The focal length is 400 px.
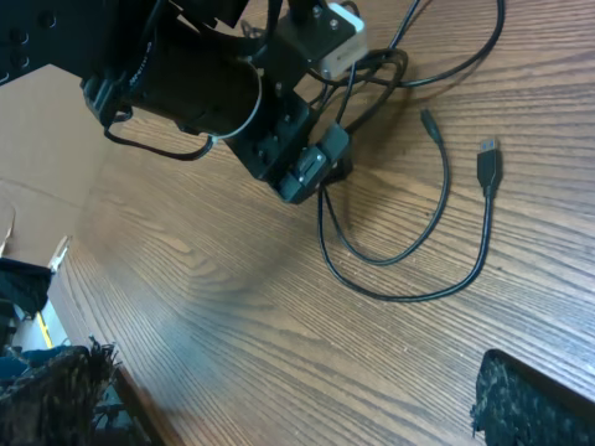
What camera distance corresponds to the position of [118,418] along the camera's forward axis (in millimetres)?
470

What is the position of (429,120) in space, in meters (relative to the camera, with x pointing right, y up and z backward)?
(0.117, 0.091, -0.356)

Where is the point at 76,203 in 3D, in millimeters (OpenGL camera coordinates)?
(-490, 43, -881)

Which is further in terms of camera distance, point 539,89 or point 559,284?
point 539,89

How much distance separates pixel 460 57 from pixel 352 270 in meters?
0.213

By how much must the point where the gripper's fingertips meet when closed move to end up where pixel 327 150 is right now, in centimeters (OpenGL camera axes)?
(2.3, 8.8, -20.3)

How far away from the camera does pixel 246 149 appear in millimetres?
299

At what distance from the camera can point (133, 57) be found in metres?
0.210

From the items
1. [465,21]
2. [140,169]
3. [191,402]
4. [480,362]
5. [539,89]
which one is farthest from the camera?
[140,169]

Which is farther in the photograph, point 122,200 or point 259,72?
point 122,200

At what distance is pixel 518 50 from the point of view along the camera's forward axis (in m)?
0.323

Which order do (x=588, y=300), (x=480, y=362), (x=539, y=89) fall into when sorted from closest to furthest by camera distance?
(x=588, y=300) < (x=480, y=362) < (x=539, y=89)

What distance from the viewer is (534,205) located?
0.281 m

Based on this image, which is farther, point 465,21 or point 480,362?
point 465,21

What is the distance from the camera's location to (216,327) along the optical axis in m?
0.465

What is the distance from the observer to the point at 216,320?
0.469 m

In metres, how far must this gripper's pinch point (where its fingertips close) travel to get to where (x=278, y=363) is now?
0.312

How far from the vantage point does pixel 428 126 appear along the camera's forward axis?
1.165 ft

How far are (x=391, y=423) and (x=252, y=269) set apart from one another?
219 mm

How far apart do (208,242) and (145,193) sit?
237 mm

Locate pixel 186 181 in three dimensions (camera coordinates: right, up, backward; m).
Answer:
(-0.169, 0.063, -0.612)

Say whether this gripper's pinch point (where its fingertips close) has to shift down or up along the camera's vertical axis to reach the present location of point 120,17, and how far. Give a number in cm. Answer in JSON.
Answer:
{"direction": "up", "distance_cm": 13.6}

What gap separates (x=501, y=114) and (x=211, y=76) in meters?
0.226

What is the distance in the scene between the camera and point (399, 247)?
0.340 m

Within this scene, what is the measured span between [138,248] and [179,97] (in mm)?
475

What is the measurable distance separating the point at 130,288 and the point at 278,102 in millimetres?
465

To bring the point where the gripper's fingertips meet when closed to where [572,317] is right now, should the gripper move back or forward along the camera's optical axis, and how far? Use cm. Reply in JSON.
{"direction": "forward", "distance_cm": 15.3}
